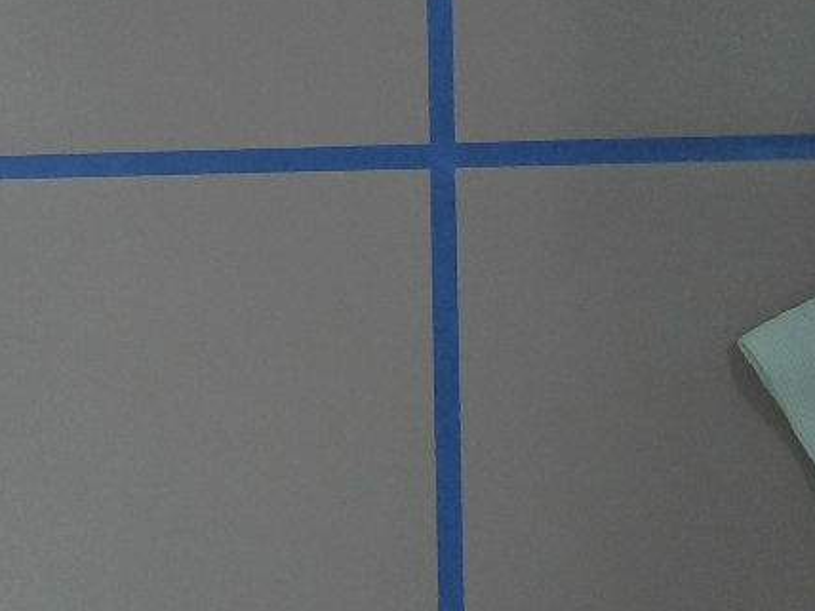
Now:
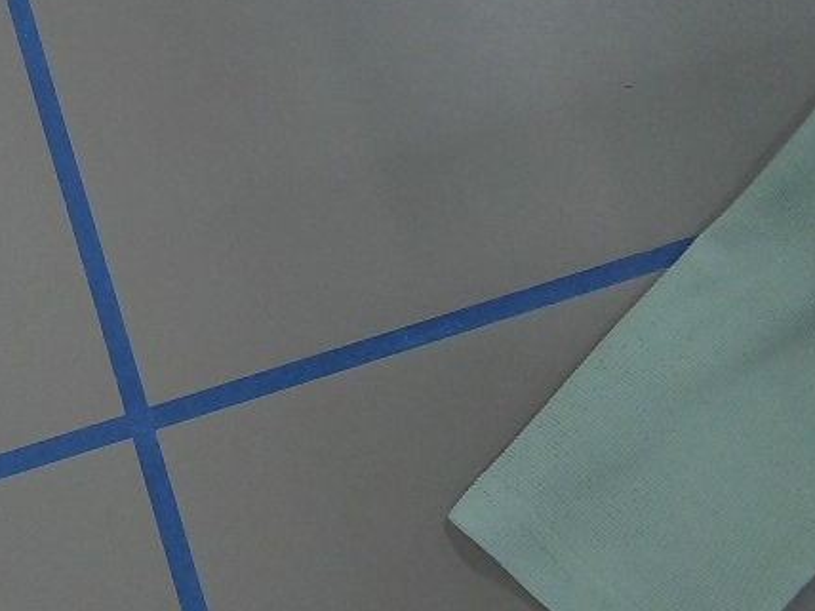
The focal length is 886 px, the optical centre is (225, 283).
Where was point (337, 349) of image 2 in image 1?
[676, 138]
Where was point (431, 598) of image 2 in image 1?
[691, 414]
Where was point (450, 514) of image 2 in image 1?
[741, 338]
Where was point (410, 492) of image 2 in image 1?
[706, 305]
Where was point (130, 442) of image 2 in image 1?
[427, 172]
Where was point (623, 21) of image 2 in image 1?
out of view
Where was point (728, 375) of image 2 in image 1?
out of view
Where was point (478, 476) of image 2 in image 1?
[785, 312]
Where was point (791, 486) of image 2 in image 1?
out of view
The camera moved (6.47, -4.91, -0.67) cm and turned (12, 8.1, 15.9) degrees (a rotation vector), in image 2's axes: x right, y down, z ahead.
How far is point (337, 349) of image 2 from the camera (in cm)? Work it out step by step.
Match in image 1: (676, 138)
Lens distortion: small
With the camera's turn undone = (676, 138) rotated by (-12, -8.1, -15.9) degrees = (494, 234)
Shift in x = 494 - 337 = 157 px
Pixels from centre = 494 - 225 = 269 px
Depth = (focal length * move right - pixels from centre * move ahead) / shift = (886 * 6.47 - 269 * (-0.67)) / 157 = (5732.42 - (-180.23)) / 157 = 5912.65 / 157 = 37.7 cm
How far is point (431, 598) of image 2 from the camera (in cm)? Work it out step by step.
Match in image 1: (691, 414)
Lens distortion: small
With the camera's turn undone = (691, 414) rotated by (-12, -8.1, -15.9) degrees = (598, 479)
Shift in x = 598 - 431 = 167 px
Pixels from centre = 598 - 225 = 373 px
Depth = (focal length * move right - pixels from centre * move ahead) / shift = (886 * 6.47 - 373 * (-0.67)) / 167 = (5732.42 - (-249.91)) / 167 = 5982.33 / 167 = 35.8 cm
